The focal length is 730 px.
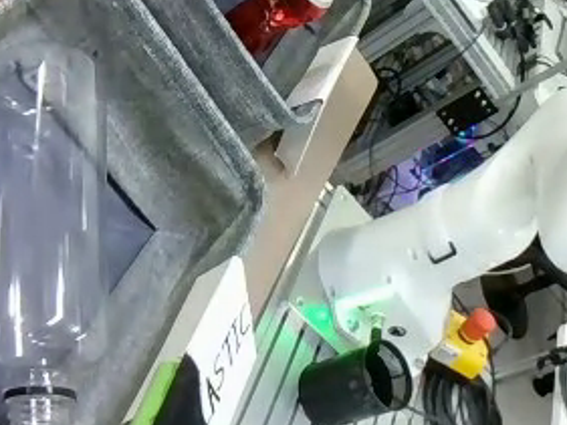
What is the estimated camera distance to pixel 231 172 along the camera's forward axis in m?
0.531

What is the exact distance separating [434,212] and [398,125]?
138.0cm

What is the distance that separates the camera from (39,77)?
50.5 cm

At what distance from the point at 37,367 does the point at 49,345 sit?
18mm

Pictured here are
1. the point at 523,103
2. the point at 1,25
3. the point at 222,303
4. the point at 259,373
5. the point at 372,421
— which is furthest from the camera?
the point at 523,103

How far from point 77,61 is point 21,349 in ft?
0.679

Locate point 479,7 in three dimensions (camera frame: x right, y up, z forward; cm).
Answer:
(48.1, 51.4, 172.9)

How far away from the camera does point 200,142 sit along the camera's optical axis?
1.719ft

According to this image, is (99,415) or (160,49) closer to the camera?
(99,415)

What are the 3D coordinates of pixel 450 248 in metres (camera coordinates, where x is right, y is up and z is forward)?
(0.193, -0.042, 0.829)

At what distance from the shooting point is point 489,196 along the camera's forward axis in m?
0.788

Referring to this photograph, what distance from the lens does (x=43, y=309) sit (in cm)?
45.0

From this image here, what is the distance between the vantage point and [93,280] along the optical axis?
487mm

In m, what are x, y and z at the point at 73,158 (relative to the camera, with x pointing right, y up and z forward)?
(-0.152, 0.039, 0.516)

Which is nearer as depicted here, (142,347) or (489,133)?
(142,347)

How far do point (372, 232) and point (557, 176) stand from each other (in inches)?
10.45

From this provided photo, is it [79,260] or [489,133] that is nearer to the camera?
[79,260]

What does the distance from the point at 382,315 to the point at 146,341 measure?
430 millimetres

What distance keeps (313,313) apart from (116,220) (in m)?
0.388

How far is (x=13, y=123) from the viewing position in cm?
48.6

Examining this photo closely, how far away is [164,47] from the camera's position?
1.599 feet

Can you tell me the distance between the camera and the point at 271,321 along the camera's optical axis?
0.812m

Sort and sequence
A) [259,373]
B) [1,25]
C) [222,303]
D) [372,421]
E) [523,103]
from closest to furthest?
[1,25], [222,303], [259,373], [372,421], [523,103]
